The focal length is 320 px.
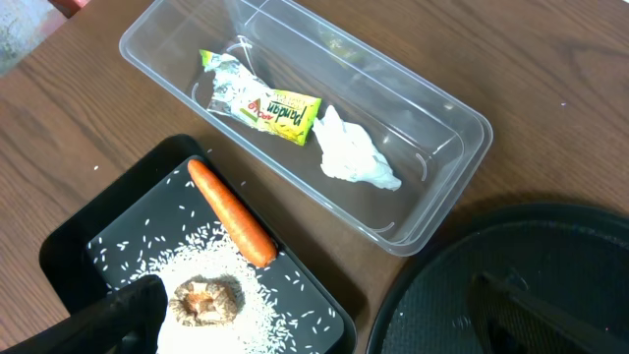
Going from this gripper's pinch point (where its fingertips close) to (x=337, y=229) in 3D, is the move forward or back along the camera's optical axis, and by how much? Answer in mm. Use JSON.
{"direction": "forward", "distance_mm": 240}

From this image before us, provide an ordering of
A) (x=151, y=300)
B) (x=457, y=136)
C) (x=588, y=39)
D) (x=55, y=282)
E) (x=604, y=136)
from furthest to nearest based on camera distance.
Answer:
1. (x=588, y=39)
2. (x=604, y=136)
3. (x=55, y=282)
4. (x=457, y=136)
5. (x=151, y=300)

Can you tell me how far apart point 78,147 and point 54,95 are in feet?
0.277

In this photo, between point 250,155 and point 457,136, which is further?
point 250,155

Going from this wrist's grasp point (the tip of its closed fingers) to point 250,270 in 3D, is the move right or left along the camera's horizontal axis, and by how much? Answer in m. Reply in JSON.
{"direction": "left", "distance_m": 0.066}

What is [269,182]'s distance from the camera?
0.353m

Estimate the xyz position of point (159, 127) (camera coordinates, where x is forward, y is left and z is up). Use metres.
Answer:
(0.380, 0.188, 0.060)

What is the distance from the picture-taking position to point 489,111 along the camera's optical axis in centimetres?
35.7

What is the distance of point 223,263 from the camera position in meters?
0.328

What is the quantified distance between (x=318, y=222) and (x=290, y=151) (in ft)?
0.278

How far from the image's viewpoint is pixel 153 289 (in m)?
0.088

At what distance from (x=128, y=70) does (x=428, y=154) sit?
0.383 metres

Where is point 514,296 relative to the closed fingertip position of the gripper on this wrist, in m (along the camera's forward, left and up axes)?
(-0.017, -0.050, 0.004)

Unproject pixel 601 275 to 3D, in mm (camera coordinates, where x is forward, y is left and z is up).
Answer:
(302, -273, -94)

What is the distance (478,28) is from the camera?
386 mm

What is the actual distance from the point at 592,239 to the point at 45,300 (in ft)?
1.855

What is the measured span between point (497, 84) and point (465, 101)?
4.5 centimetres

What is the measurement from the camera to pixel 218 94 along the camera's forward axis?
1.172 ft

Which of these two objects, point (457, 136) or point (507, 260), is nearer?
point (457, 136)

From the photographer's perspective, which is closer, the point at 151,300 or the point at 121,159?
the point at 151,300

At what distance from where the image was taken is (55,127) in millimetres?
391

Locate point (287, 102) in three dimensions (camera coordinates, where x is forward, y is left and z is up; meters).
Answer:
(0.353, 0.032, 0.082)

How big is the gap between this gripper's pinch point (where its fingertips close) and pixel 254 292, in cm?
24.5

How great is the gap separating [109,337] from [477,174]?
34.9 cm

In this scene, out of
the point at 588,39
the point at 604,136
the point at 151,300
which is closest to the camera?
the point at 151,300

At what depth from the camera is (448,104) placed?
263mm

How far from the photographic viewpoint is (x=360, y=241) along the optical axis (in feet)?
1.083
